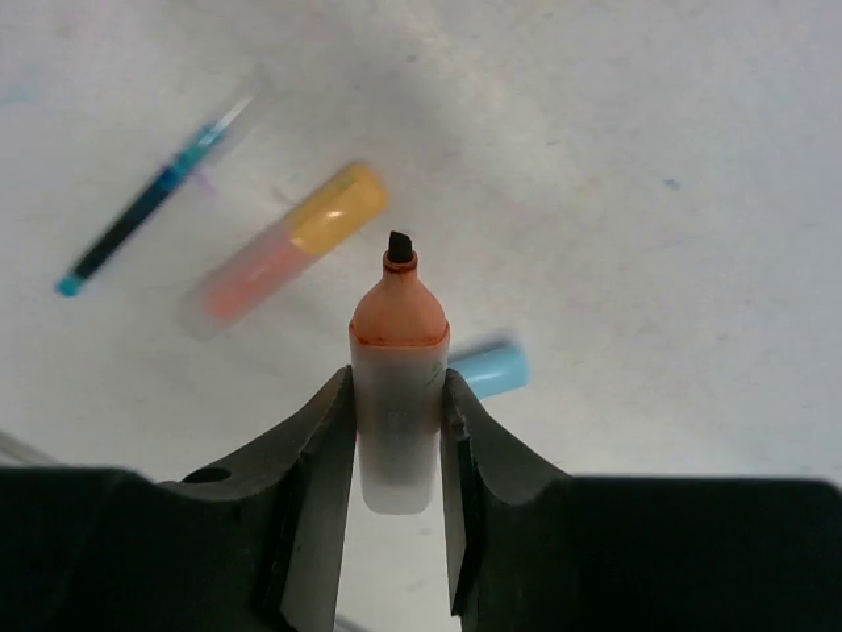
Q1. How far does the camera sit from the orange highlighter at (355, 196)? Use a full sentence.
A1. The camera is separated from the orange highlighter at (355, 196) by 8.8 inches.

Q2. Can I get the width of the orange highlighter at (355, 196)? Use a full sentence.
A2. The real width of the orange highlighter at (355, 196) is roughly 1.0 inches.

